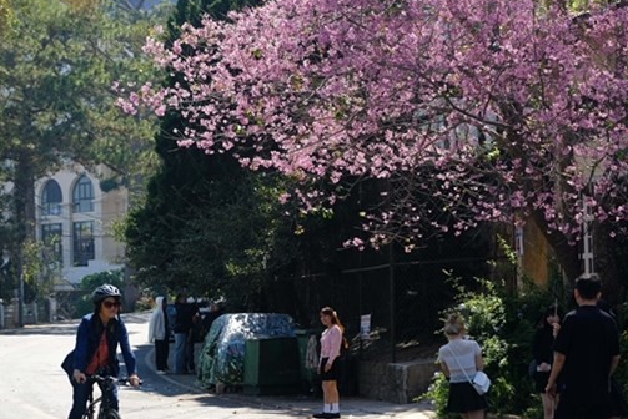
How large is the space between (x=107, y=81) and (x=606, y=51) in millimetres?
44522

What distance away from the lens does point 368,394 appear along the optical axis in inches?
933

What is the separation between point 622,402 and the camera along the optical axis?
11.3 m

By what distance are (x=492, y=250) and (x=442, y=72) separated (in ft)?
28.4

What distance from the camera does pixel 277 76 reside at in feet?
60.1

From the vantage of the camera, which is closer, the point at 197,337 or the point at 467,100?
the point at 467,100

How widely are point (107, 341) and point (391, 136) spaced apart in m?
7.40

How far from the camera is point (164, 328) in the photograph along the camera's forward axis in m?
31.4

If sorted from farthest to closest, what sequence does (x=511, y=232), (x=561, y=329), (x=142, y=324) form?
(x=142, y=324) > (x=511, y=232) > (x=561, y=329)

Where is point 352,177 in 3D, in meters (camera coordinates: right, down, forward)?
(0.72, -0.59, 26.69)

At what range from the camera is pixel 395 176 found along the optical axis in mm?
23363

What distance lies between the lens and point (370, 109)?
17.6m

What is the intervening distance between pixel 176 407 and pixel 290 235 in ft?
23.8

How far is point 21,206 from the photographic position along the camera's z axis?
67.7 m

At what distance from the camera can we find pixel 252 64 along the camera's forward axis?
18.6m

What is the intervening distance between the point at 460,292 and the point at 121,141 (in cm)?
4232

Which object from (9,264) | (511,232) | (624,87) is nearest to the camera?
(624,87)

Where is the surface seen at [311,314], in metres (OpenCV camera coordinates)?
(-0.05, 2.23, 30.36)

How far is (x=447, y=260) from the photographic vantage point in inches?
989

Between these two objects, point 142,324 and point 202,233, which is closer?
point 202,233

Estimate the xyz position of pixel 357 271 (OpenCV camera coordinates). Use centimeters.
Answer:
(80, 113, 2633)

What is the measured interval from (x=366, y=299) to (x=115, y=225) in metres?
21.8

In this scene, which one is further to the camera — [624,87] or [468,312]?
[468,312]
